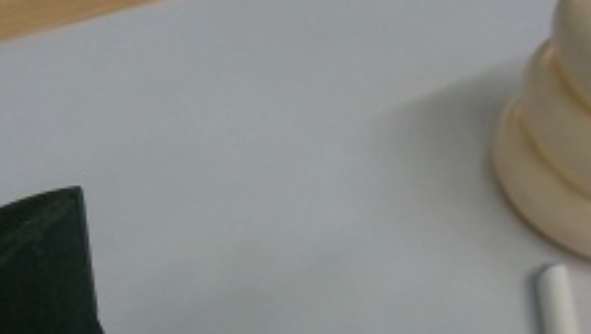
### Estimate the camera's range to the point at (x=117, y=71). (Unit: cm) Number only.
29.4

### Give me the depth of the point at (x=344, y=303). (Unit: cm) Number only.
22.1

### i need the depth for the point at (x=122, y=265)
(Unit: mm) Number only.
222

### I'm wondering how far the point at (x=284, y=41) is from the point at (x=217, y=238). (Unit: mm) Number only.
137

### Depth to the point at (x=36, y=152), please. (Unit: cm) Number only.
25.4

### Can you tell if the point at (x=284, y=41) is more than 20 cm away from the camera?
yep

